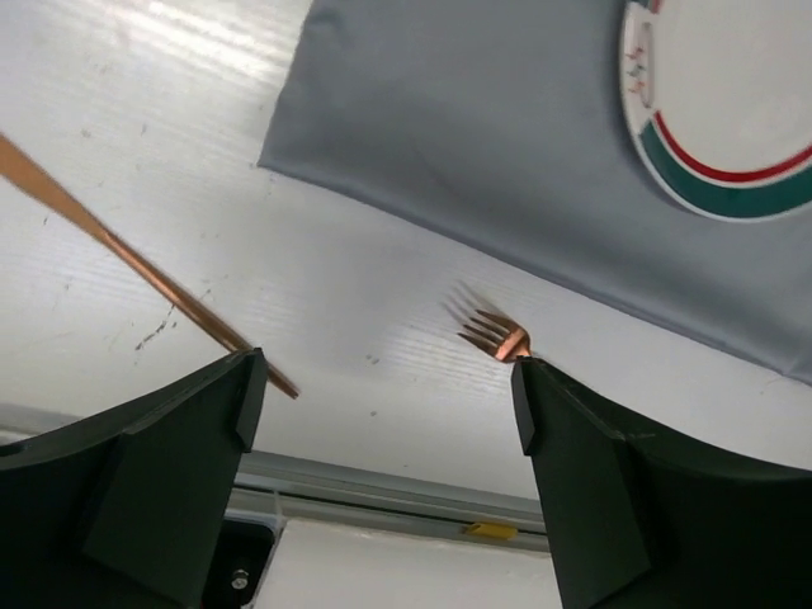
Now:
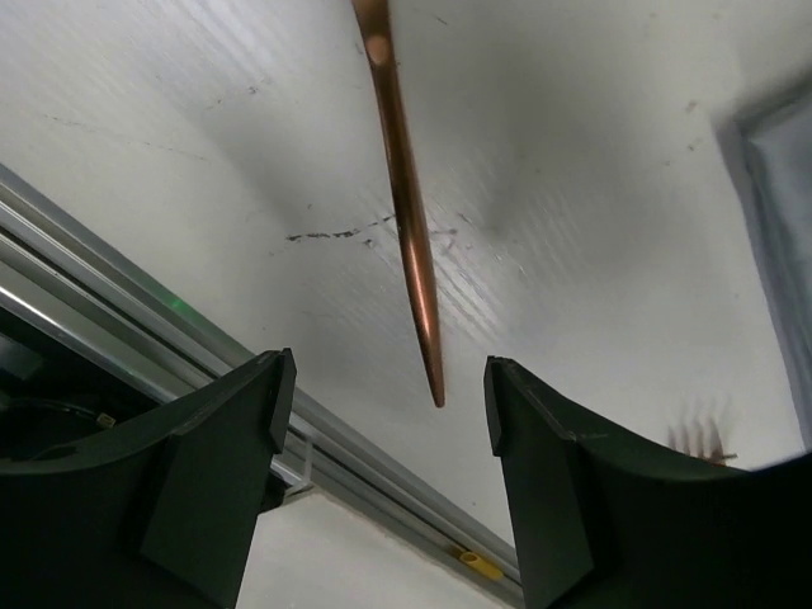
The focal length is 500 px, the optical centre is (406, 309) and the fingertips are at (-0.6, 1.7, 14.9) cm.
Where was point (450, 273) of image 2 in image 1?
[230, 314]
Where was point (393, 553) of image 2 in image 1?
[386, 544]
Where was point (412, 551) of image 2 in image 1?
[404, 537]
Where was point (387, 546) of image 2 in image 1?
[377, 540]
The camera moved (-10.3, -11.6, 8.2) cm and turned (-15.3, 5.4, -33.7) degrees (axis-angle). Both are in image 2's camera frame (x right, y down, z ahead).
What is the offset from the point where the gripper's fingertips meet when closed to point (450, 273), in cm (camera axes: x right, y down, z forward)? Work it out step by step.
Match in image 1: (230, 314)
Lens distortion: small
With the camera's turn undone = (230, 314) rotated by (15.3, -5.4, 33.7) degrees = (235, 58)
Shift in x = 235 - 450 = -215 px
Pixels from centre = 235 - 406 = -171 px
Depth = (focal length × move right - pixels from centre × move ahead) / shift = (500 × (-10.3) - (-171) × 8.2) / (-215) = (-5150 - (-1402.2)) / (-215) = -3747.8 / (-215) = 17.4 cm
Right of the camera = (x - centre x) × depth / focal length = (450 - 406) × 17.4 / 500 = 1.5 cm
Down from the camera = (y - centre y) × depth / focal length = (273 - 309) × 17.4 / 500 = -1.3 cm
Offset = (right, down, depth) - fingertips = (1.5, -1.3, 17.4) - (-0.6, 1.7, 14.9) = (2.1, -3.0, 2.5) cm
Between the fingers? no
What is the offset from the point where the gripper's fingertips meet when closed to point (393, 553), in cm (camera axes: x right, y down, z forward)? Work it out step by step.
Match in image 1: (386, 544)
Lens distortion: small
With the camera's turn undone = (386, 544) rotated by (15.3, -5.4, 33.7) degrees = (261, 346)
Shift in y = 346 - 553 = -207 px
Pixels from centre = 346 - 309 = 37 px
Depth = (focal length × move down - pixels from centre × move ahead) / shift = (500 × (-11.6) - 37 × 8.2) / (-207) = (-5800 - 303.4) / (-207) = -6103.4 / (-207) = 29.5 cm
Right of the camera ≈ -0.7 cm
Down from the camera ≈ 14.6 cm
Offset = (right, down, depth) - fingertips = (-0.7, 14.6, 29.5) - (-0.6, 1.7, 14.9) = (-0.1, 12.9, 14.6) cm
Between the fingers? no
